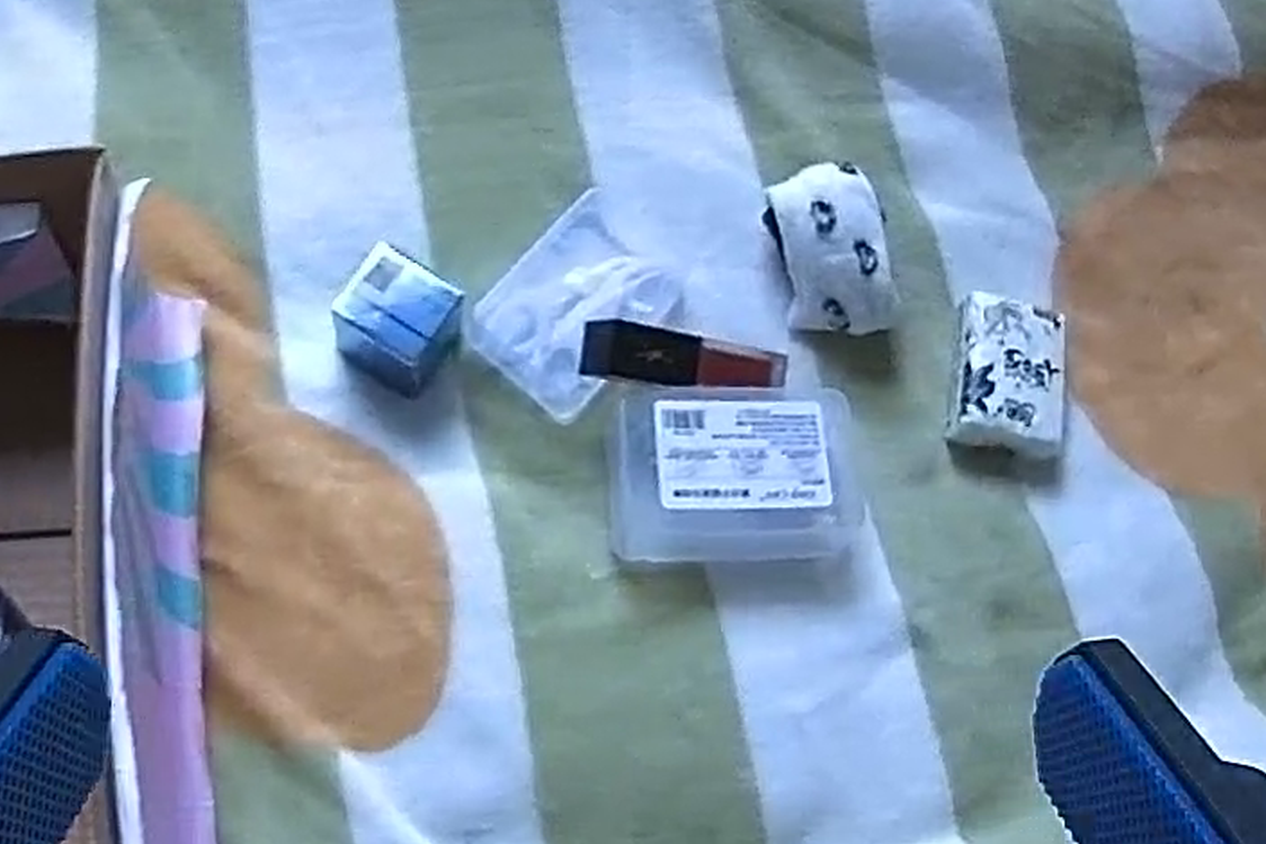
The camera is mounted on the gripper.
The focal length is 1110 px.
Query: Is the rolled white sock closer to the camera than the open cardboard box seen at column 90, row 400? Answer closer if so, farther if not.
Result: farther
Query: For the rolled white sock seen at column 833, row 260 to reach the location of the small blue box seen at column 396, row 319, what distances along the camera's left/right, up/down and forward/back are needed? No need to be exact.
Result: left by 0.16 m, then down by 0.02 m, then back by 0.03 m
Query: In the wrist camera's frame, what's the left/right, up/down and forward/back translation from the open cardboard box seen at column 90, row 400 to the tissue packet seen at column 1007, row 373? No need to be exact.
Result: right by 0.31 m, then up by 0.00 m, then forward by 0.14 m
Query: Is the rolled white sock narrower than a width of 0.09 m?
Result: yes
